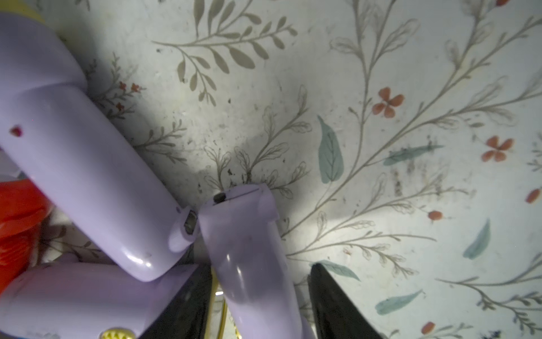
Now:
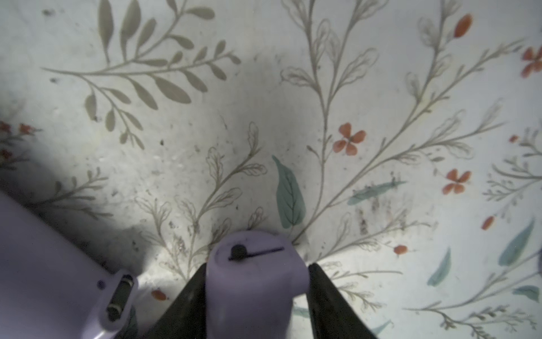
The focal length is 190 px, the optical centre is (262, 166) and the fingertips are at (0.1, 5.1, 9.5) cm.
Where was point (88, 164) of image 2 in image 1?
[174, 117]
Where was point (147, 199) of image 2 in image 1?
[213, 148]
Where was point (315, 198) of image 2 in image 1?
[353, 157]
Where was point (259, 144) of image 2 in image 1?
[306, 105]
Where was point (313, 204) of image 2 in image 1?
[351, 163]
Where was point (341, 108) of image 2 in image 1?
[382, 73]
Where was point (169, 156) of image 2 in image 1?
[234, 113]
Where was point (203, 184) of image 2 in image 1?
[258, 138]
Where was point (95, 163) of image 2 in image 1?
[179, 116]
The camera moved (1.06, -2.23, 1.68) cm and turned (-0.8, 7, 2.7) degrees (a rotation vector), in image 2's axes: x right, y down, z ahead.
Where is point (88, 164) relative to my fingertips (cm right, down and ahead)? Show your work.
Match in image 1: (174, 117)
Lens distortion: small
Corrected for the turn = (174, 117) rotated by (0.8, -7, -2.7) degrees = (141, 116)
Shift in x = 141 - 88 = 53 px
Pixels from centre = 141 - 262 = -121 px
Depth = (focal length · move right - pixels from centre · move ahead) / shift = (190 · 1.06 - (-121) · 1.68) / 53 = (201.4 - (-203.28)) / 53 = 404.68 / 53 = 7.6 cm
Right of the camera = (x - centre x) · depth / focal length = (88 - 262) · 7.6 / 190 = -7.0 cm
Down from the camera = (y - centre y) · depth / focal length = (164 - 166) · 7.6 / 190 = -0.1 cm
Offset = (right, down, depth) - fingertips = (-7.0, -0.1, 7.6) - (0.1, 5.1, 9.5) = (-7.1, -5.2, -1.9) cm
Is that point where the fingertips would close? no
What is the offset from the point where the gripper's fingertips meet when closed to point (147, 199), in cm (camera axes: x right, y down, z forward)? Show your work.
Match in image 1: (213, 148)
Lens distortion: small
Corrected for the turn = (213, 148) rotated by (0.8, -7, -2.7) degrees = (186, 148)
Shift in y = 148 - 199 = -51 px
Pixels from centre = 148 - 166 = -18 px
Depth = (focal length · move down - pixels from centre · move ahead) / shift = (190 · (-2.23) - (-18) · 1.68) / (-51) = (-423.7 - (-30.24)) / (-51) = -393.46 / (-51) = 7.7 cm
Right of the camera = (x - centre x) · depth / focal length = (147 - 262) · 7.7 / 190 = -4.7 cm
Down from the camera = (y - centre y) · depth / focal length = (199 - 166) · 7.7 / 190 = 1.3 cm
Offset = (right, down, depth) - fingertips = (-4.7, 1.3, 7.7) - (0.1, 5.1, 9.5) = (-4.8, -3.8, -1.8) cm
Is that point where the fingertips would close? no
